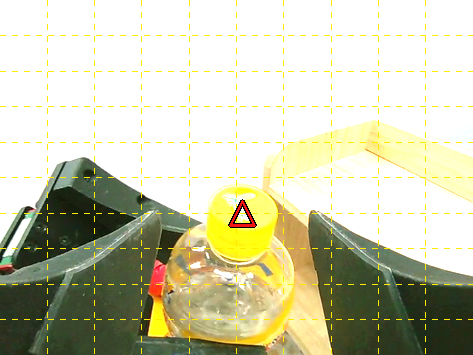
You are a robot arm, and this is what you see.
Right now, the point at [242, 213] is 30 millimetres from the gripper tips.
